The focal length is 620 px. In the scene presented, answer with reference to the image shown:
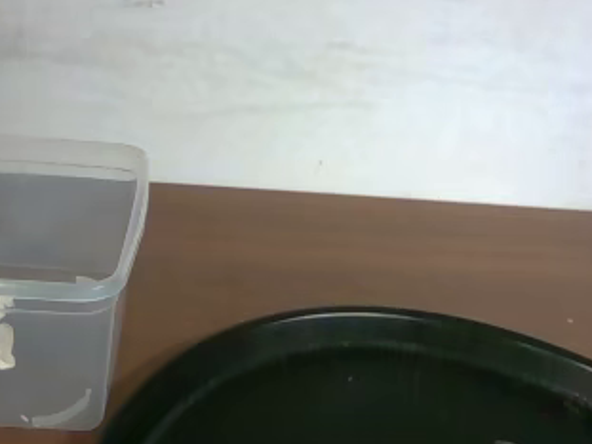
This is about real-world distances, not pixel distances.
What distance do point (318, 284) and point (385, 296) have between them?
0.051 meters

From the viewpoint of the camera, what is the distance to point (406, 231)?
0.599 metres

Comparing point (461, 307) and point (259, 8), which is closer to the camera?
point (461, 307)

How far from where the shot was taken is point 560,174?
2.256 ft

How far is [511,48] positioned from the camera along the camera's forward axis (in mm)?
618

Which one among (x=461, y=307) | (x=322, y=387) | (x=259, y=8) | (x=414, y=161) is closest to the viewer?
(x=322, y=387)

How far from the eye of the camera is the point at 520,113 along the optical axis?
64.9 cm

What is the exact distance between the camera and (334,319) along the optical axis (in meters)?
0.411

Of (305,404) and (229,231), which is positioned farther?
(229,231)

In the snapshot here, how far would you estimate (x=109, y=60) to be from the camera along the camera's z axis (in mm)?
554

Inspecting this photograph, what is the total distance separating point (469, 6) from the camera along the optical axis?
594mm

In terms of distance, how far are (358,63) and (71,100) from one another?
26.9 cm

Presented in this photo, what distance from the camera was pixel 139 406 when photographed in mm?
314

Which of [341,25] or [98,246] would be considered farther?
[341,25]

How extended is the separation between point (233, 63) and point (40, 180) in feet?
0.763

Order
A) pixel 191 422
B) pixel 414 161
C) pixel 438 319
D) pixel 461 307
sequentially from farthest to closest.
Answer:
pixel 414 161
pixel 461 307
pixel 438 319
pixel 191 422

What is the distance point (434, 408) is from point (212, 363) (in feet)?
0.438

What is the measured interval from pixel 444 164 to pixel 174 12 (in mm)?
306

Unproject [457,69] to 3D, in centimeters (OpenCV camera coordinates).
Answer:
(14.5, -14.0, 61.8)

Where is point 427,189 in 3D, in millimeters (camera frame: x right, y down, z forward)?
(130, -32, 670)

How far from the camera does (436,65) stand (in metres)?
0.613

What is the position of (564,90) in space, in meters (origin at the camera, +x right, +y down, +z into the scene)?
(0.248, -0.123, 0.646)

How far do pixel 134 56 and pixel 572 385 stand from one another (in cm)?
43.0
